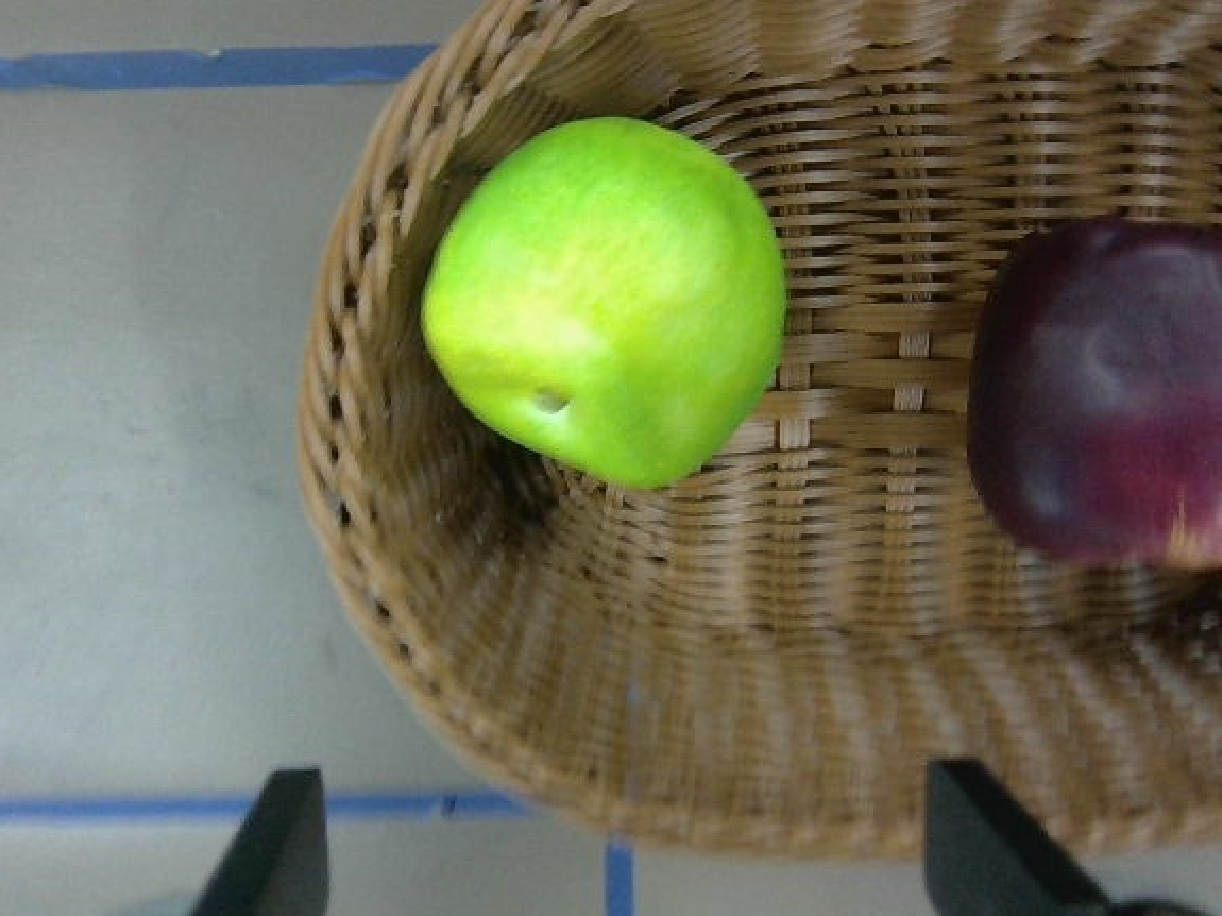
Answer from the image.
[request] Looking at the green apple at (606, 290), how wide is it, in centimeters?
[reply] Around 8.0 cm across.
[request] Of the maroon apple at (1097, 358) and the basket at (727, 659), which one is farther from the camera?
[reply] The basket is the more distant one.
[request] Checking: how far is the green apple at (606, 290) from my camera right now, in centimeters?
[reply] 20.4 cm from the camera.
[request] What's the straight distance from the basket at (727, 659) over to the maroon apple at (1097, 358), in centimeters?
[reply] My estimate is 13.1 cm.
